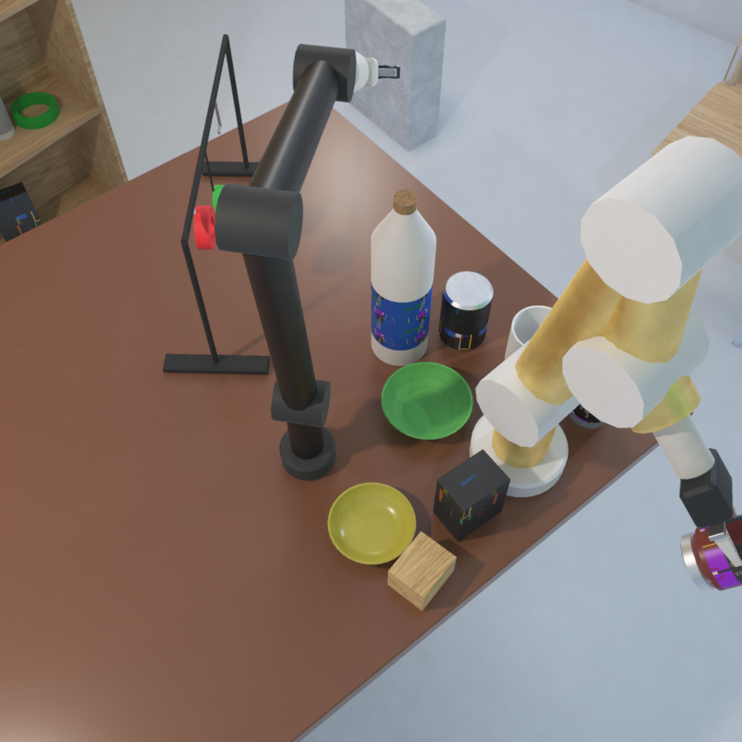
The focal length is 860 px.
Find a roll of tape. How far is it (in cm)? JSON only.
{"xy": [205, 227], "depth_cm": 113.4}
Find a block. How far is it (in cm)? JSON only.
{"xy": [421, 570], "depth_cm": 107.8}
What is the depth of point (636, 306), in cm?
79.3
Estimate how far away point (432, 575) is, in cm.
107.5
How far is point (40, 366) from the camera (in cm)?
131.4
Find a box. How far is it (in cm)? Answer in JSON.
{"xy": [470, 495], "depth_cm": 108.2}
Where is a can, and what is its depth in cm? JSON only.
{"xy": [465, 310], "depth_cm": 124.1}
